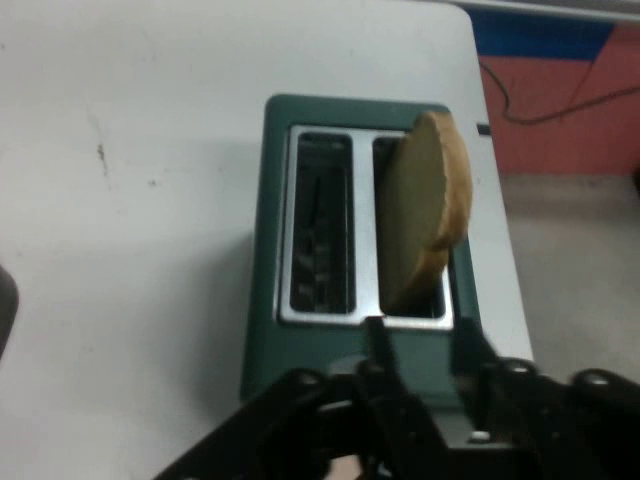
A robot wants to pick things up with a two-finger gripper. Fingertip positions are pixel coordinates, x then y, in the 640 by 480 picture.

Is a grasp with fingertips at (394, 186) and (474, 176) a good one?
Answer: Yes

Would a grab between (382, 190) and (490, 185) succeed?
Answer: Yes

